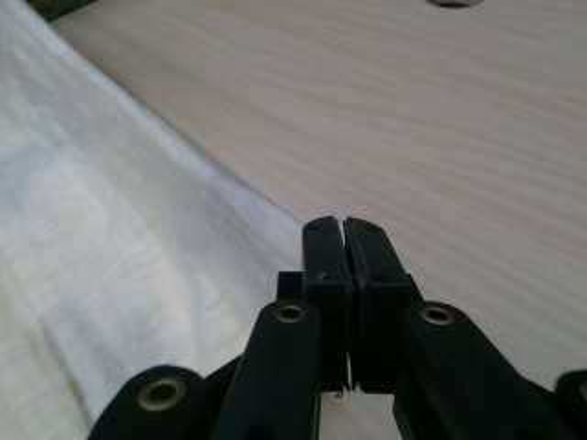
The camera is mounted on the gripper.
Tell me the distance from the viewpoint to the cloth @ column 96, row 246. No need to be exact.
21 cm
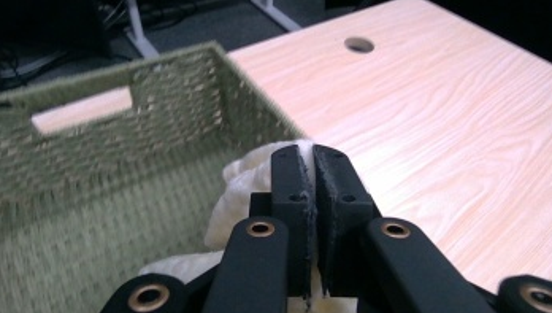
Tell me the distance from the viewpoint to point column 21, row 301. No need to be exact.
27 cm
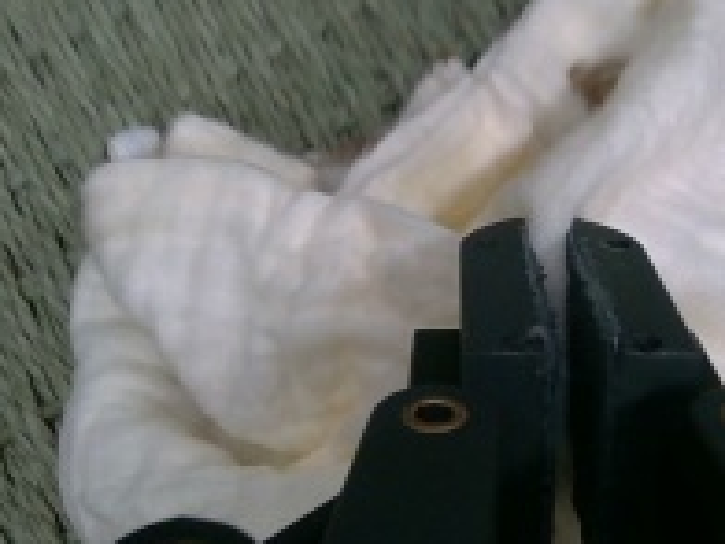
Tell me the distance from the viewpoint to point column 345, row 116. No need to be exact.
17 cm
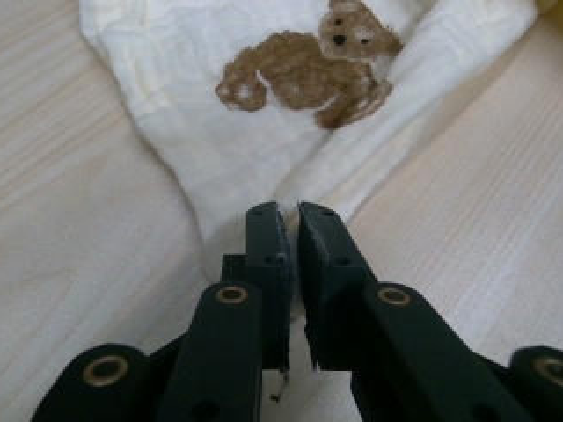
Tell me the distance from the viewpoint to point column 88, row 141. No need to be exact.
12 cm
